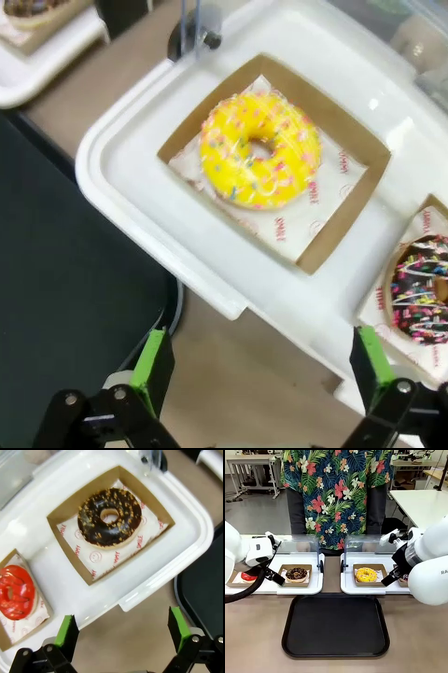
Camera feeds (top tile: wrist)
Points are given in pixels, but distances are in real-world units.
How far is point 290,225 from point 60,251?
0.185 metres

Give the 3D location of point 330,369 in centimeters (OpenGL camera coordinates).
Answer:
(7.9, -11.0, -22.8)

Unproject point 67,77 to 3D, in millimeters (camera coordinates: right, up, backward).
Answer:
(-151, 138, -276)

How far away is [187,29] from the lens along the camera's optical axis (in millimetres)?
223

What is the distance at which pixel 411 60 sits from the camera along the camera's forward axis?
0.275 meters

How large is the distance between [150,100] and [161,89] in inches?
0.51

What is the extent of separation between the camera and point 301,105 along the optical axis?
27.0 centimetres

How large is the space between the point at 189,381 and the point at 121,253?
0.367 ft

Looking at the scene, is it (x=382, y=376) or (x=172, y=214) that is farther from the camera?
(x=172, y=214)

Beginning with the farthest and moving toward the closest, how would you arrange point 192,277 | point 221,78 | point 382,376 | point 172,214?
point 221,78 → point 172,214 → point 192,277 → point 382,376

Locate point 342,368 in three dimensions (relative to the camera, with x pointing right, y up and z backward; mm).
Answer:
(94, -116, -240)

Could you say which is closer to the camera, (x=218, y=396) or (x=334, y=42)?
(x=218, y=396)

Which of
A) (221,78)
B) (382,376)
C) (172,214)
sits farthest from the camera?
(221,78)

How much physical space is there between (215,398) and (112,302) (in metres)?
0.109

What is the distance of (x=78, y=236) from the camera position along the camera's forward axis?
253 millimetres

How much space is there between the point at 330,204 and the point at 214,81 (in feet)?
0.488

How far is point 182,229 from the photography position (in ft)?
0.837

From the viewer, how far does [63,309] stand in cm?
24.1

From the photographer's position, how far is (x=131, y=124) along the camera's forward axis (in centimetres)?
25.5

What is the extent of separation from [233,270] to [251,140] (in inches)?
3.97

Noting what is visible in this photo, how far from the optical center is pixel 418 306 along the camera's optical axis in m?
0.222

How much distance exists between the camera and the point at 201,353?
24.5 cm
